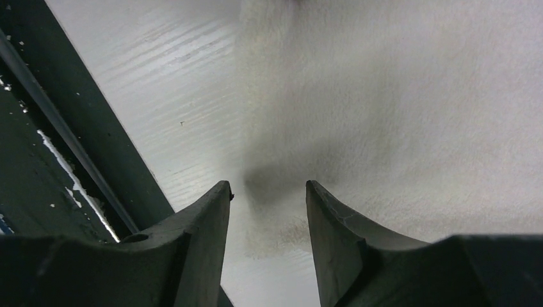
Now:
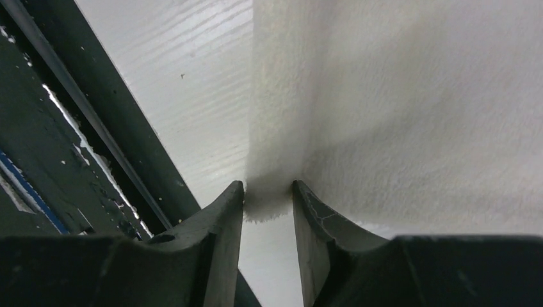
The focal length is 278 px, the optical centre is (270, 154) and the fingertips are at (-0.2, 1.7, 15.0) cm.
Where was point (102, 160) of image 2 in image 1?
[95, 202]
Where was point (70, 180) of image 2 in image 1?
[57, 222]
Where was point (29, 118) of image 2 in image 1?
[18, 162]
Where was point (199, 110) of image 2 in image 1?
[197, 153]
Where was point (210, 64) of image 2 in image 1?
[209, 114]
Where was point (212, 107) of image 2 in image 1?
[209, 150]
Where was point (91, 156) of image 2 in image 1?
[84, 198]
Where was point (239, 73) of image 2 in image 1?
[234, 122]
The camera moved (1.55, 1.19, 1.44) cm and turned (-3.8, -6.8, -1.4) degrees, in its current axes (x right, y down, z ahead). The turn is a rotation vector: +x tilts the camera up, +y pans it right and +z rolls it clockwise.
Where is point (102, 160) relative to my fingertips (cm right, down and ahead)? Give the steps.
Same point in image 1: (95, 202)
Lens distortion: small
With the camera's turn undone = (95, 202) rotated by (3.8, 6.8, 1.4) degrees = (138, 177)
Parallax in x = 138 - 102 = 36 px
Pixels from centre = 138 - 270 = -132 px
Depth = (focal length * move right - pixels from centre * move ahead) / parallax = (278 * 1.55 - (-132) * 1.44) / 36 = (430.9 - (-190.08)) / 36 = 620.98 / 36 = 17.2 cm
Right of the camera = (x - centre x) * depth / focal length = (102 - 270) * 17.2 / 278 = -10.4 cm
Down from the camera = (y - centre y) * depth / focal length = (160 - 154) * 17.2 / 278 = 0.4 cm
From the fingertips = (right, down, depth) - fingertips = (-10.4, 0.4, 17.2) - (-0.2, 1.7, 15.0) = (-10.2, -1.3, 2.2) cm
Between the fingers? no
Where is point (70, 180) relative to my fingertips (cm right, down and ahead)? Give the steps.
Same point in image 1: (57, 222)
Lens distortion: small
With the camera's turn undone = (57, 222) rotated by (3.8, 6.8, 1.4) degrees = (106, 194)
Parallax in x = 106 - 70 = 36 px
Pixels from centre = 106 - 270 = -164 px
Depth = (focal length * move right - pixels from centre * move ahead) / parallax = (278 * 1.55 - (-164) * 1.44) / 36 = (430.9 - (-236.16)) / 36 = 667.06 / 36 = 18.5 cm
Right of the camera: about -13.5 cm
Down from the camera: about 1.7 cm
From the fingertips = (right, down, depth) - fingertips = (-13.5, 1.7, 18.5) - (-0.2, 1.7, 15.0) = (-13.3, 0.0, 3.5) cm
Between the fingers? no
